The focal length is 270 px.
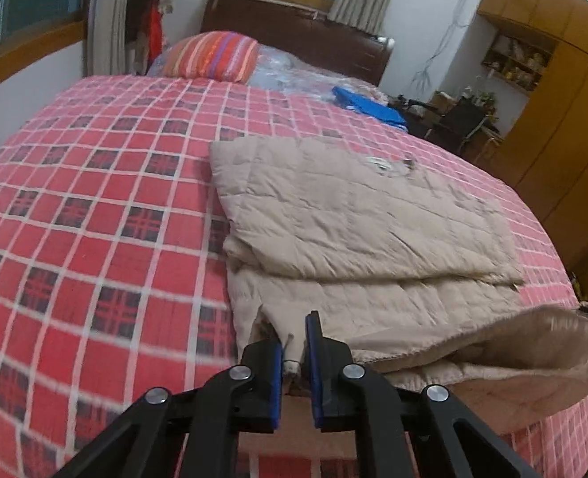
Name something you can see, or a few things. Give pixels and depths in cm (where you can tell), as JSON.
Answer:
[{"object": "blue cloth", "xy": [366, 105], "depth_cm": 140.5}, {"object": "lifted hem", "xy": [517, 347]}, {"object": "striped pillow", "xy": [211, 56], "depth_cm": 97.4}, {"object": "dark headboard", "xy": [295, 36], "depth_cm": 194.2}, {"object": "beige quilted jacket", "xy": [353, 223], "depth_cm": 27.0}, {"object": "red plaid bed", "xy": [73, 223], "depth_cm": 21.3}]

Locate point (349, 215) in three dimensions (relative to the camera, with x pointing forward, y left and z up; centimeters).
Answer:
(27.3, -5.7, 2.4)

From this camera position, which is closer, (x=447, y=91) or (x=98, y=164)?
(x=98, y=164)

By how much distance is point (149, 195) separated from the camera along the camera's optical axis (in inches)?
10.44

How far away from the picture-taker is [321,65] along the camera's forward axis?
2.15 meters

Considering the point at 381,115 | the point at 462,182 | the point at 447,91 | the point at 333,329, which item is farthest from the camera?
the point at 447,91

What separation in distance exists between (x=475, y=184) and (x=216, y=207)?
2.114 feet

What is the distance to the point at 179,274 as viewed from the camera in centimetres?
21.8

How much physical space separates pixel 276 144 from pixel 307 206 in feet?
0.34

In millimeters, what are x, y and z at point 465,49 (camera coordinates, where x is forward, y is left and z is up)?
(1955, -1872, 2099)

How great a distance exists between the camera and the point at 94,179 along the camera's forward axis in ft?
0.84

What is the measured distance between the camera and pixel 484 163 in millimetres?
1720

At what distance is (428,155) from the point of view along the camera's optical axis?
1.914 feet

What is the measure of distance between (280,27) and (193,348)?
2615mm

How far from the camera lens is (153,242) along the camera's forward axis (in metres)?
0.23

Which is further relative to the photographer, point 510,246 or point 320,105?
point 320,105

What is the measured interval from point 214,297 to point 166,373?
7.6 cm

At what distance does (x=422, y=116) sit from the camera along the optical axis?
2196mm
